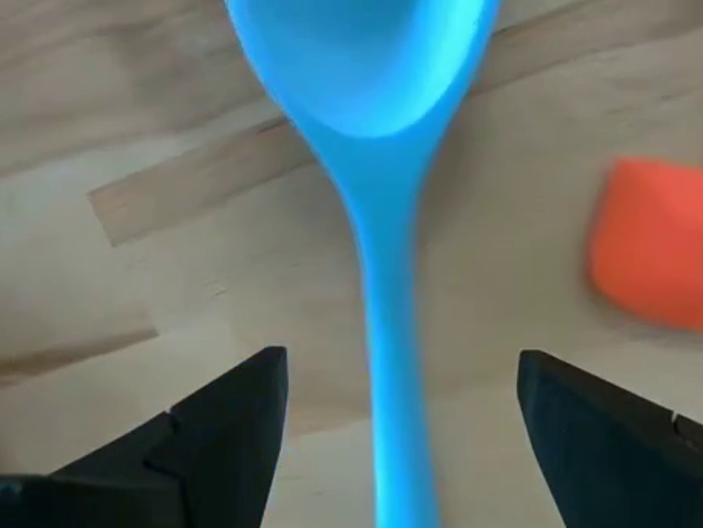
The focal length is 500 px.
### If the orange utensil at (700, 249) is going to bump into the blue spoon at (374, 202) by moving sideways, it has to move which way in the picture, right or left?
Left

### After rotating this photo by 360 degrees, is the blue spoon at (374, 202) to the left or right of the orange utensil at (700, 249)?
Left

